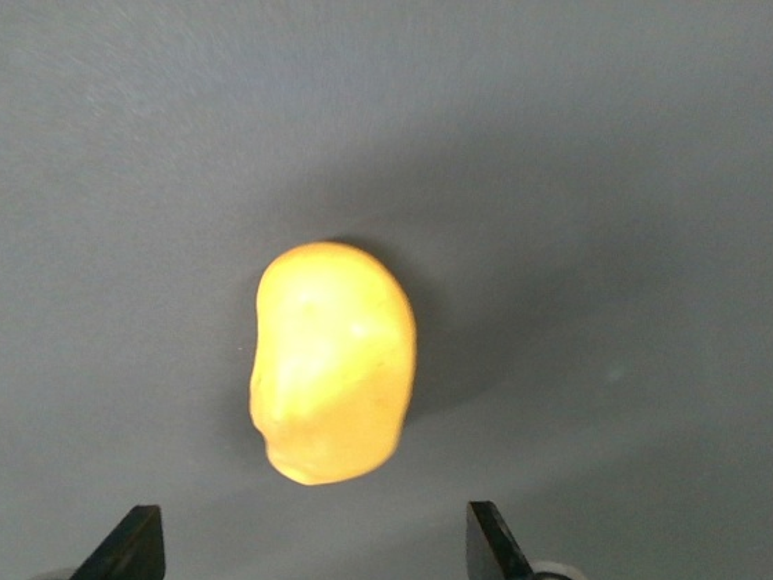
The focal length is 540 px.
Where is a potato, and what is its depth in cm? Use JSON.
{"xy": [331, 362], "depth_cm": 17.9}
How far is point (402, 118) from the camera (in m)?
0.194
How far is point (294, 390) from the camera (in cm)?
18.2
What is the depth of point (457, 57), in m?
0.187
